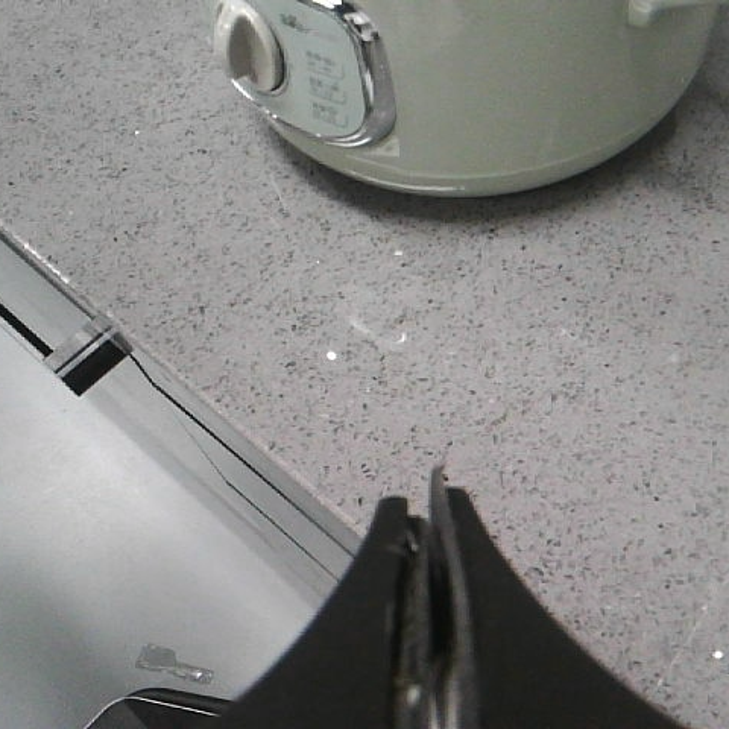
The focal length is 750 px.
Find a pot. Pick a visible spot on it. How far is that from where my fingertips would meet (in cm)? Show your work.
Where the fingertips would meet: pixel (430, 552), depth ≈ 11.7 cm
Pot: pixel (509, 93), depth ≈ 29.5 cm
Forward = object depth − fingertip depth = 29.5 − 11.7 = 17.8 cm
Right of the fingertips ≈ 3.6 cm
Down from the fingertips ≈ -13.1 cm
Straight-line distance = √(forward² + right² + down²) = √(17.8² + 3.6² + (-13.1)²) = 22.4 cm
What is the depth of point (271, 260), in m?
0.358
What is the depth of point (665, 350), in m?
0.321
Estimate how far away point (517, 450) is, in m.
0.301
